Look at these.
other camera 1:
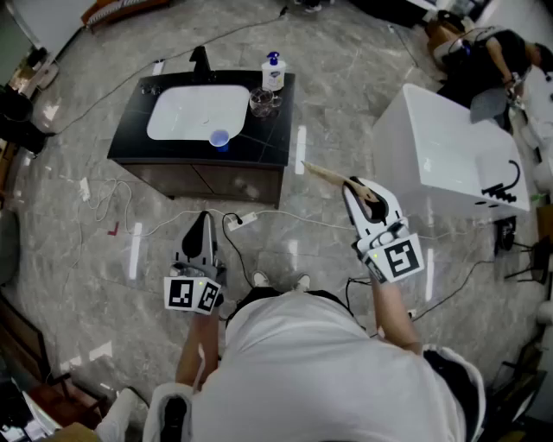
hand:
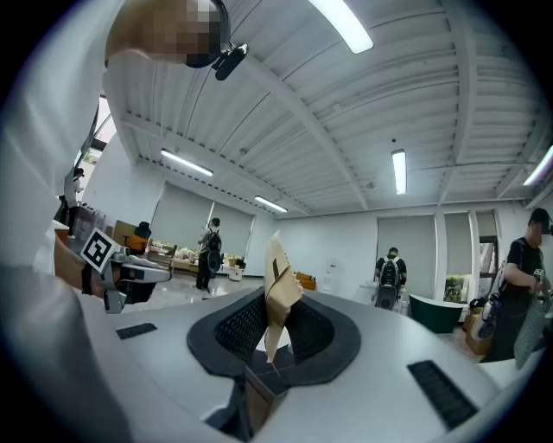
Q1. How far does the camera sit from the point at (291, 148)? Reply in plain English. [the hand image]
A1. Around 2.04 m.

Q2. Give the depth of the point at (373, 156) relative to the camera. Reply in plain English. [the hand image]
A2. Roughly 1.72 m from the viewpoint.

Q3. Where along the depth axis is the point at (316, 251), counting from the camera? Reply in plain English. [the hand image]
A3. 4.13 m or so.

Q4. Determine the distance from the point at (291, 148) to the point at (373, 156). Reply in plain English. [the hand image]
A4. Around 1.39 m.

